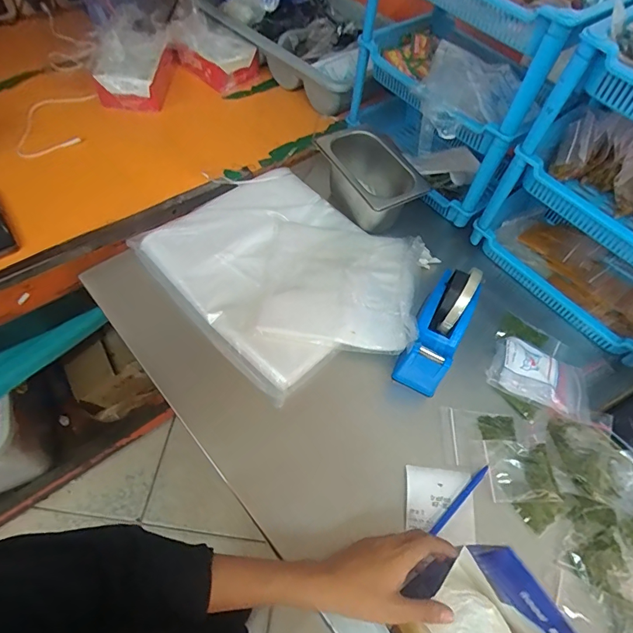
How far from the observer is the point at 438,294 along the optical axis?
540 mm

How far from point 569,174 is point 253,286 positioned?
0.454 m

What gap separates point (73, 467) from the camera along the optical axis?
116.6cm

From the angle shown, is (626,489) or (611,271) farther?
(611,271)

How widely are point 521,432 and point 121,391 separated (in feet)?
3.481

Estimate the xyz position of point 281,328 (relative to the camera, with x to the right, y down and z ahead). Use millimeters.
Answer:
(-45, 15, 535)

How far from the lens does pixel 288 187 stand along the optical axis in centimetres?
67.9

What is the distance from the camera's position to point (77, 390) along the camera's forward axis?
45.30 inches

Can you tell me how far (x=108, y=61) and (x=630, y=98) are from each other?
78.0 centimetres

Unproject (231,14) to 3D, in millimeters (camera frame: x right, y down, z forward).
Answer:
(-177, -630, 864)

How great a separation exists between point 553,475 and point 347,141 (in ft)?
1.782

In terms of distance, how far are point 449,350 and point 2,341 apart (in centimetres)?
96.7

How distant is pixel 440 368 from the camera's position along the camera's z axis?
1.661ft

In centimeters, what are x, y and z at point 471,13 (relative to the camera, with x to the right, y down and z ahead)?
(19.3, -37.7, 51.5)

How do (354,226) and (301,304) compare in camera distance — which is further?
(354,226)

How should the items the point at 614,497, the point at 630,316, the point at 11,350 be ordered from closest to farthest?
the point at 614,497 → the point at 630,316 → the point at 11,350

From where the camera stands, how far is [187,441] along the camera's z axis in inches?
48.86

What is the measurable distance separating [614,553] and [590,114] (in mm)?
517

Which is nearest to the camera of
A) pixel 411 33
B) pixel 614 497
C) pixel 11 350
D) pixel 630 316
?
pixel 614 497

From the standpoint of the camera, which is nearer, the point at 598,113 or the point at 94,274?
the point at 598,113

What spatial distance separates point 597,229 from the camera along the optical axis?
0.539 meters

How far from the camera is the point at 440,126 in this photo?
58.4 cm

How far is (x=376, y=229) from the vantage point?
25.75 inches
